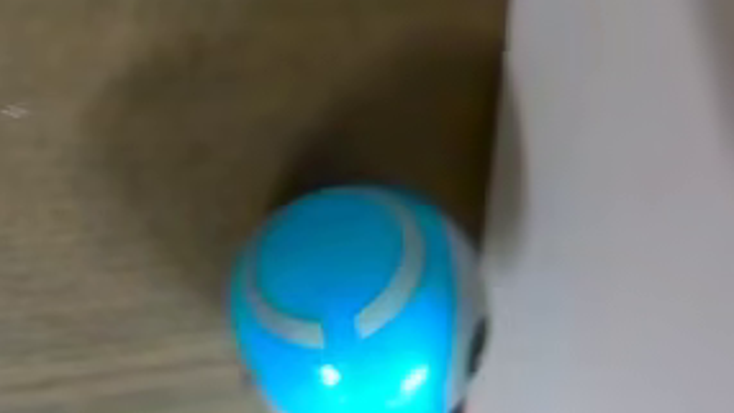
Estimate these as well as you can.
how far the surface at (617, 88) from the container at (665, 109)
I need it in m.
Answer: about 0.016m
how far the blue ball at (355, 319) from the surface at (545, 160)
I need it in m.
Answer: about 0.065m
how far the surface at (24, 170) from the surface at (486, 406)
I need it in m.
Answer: about 0.140m
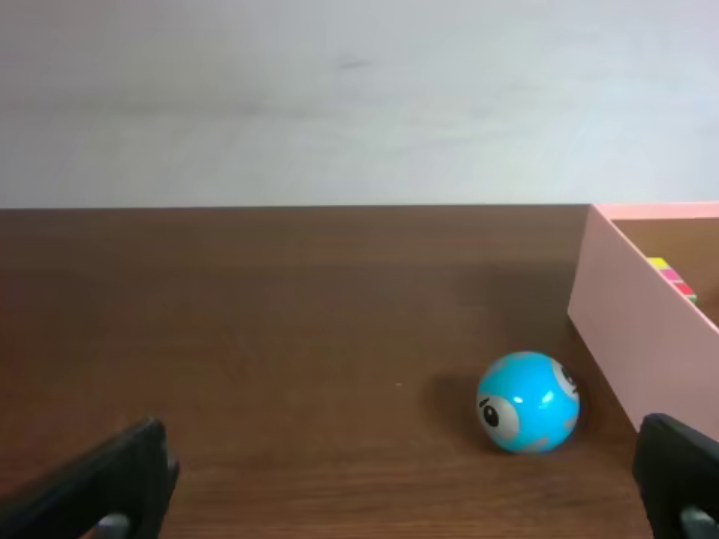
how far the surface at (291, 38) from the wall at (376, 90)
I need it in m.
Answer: about 0.106m
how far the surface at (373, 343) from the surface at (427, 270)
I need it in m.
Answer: about 0.123m
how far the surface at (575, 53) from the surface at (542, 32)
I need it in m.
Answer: about 0.046m
